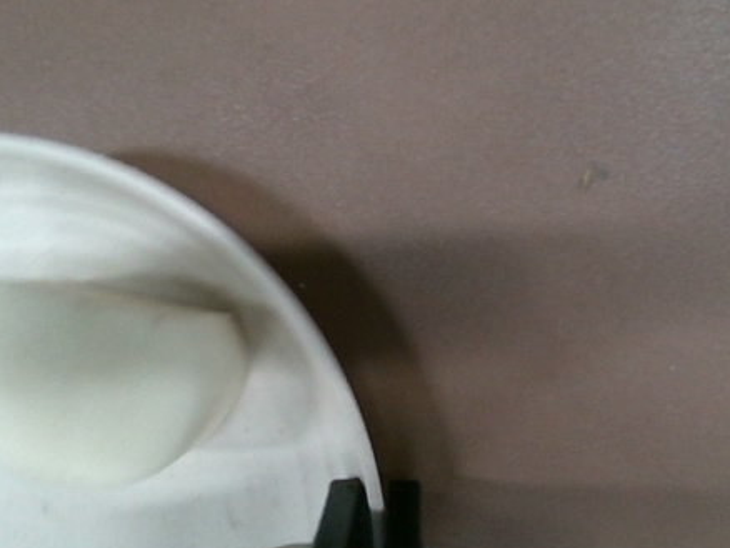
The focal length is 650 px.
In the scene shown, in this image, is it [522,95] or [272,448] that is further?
[272,448]

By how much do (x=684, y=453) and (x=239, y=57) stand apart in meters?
0.141

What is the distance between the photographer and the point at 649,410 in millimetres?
142

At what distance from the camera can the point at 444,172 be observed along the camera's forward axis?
0.149m

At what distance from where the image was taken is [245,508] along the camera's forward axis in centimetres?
17.0

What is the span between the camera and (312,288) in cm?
16.1

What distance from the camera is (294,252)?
0.162m

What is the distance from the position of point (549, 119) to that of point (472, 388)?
0.214 feet

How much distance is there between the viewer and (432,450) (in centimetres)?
15.8

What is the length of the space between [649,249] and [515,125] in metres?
0.040

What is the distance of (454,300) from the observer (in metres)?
0.152

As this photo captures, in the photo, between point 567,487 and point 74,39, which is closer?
point 567,487

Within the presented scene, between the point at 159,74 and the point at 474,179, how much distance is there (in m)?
0.085

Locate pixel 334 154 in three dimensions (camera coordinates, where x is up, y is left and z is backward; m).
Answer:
(0.029, 0.007, -0.156)

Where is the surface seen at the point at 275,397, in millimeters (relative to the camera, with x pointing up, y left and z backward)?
(-31, 22, -163)

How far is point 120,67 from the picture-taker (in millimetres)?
171

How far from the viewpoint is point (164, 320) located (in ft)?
0.520

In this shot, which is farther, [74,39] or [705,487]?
[74,39]

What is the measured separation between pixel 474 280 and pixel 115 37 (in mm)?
110

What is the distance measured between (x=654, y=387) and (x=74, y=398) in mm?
138

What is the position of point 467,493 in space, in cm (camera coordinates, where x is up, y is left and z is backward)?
(-5.4, -2.5, -15.7)
